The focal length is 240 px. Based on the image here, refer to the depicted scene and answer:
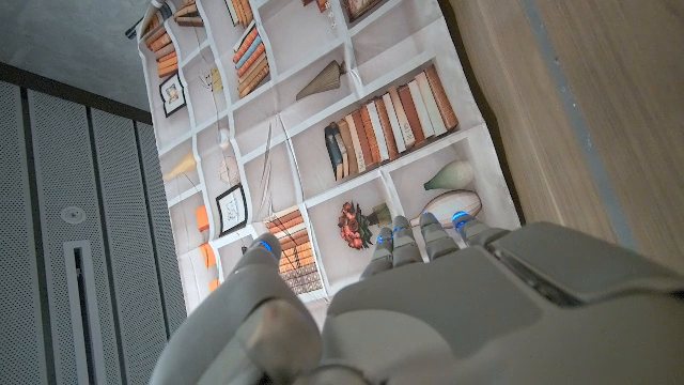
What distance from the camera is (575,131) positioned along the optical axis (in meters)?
0.219

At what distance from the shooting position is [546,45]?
223 millimetres

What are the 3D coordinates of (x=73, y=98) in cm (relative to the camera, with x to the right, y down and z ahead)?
(-131.0, -47.0, 115.1)

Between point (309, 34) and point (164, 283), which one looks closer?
point (309, 34)

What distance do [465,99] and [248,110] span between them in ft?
1.692

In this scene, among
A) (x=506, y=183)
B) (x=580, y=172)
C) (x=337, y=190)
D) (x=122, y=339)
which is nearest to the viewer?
(x=580, y=172)

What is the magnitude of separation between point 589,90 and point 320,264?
1.531ft

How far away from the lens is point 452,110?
0.432 metres

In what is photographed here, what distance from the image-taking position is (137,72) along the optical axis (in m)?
1.199

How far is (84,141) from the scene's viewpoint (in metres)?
1.135

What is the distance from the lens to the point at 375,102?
497mm

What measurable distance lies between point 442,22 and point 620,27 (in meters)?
0.359

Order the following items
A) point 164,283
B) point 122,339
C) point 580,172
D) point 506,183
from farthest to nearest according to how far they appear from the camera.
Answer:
1. point 164,283
2. point 122,339
3. point 506,183
4. point 580,172

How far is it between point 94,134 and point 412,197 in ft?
5.177

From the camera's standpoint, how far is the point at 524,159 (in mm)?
341

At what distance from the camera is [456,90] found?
1.427 feet

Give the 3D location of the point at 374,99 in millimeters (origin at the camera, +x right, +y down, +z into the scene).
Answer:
(66, -202, 498)

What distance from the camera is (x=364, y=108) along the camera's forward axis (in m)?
0.506

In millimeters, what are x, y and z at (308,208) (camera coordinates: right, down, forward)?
(-79, 8, 537)

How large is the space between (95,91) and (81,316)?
3.366 feet

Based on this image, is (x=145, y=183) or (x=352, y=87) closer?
(x=352, y=87)

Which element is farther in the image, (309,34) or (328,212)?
(309,34)

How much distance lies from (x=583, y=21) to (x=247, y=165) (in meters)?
0.613
